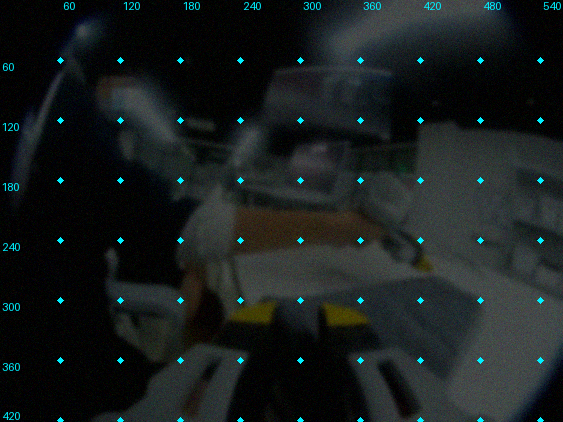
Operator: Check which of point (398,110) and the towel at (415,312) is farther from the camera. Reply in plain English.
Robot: Point (398,110) is further away.
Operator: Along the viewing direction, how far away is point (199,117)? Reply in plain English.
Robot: 11.7 ft or so.
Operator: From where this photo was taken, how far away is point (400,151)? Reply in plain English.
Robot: About 10.7 ft.
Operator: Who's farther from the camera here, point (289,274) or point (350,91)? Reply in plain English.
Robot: It's point (350,91).
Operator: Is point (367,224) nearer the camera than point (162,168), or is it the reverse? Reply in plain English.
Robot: I'd say point (367,224).
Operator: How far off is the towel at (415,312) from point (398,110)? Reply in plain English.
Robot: That's roughly 11.3 ft.
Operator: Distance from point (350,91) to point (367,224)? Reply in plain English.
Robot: Straight line: 2.2 ft.
